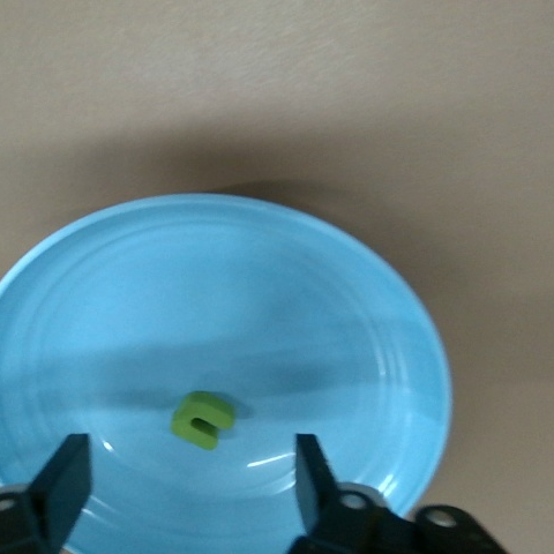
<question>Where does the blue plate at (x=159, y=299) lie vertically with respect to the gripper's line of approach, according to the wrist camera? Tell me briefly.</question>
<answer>Move 0.053m up.</answer>
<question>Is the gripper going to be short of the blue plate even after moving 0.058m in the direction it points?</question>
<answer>no</answer>
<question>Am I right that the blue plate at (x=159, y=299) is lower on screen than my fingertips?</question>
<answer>No.</answer>
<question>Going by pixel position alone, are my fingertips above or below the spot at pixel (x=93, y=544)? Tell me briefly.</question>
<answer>In the photo, the fingertips are above the spot at pixel (x=93, y=544).</answer>
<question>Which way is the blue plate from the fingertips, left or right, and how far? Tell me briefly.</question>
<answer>My estimate is 0.015m to the left.</answer>
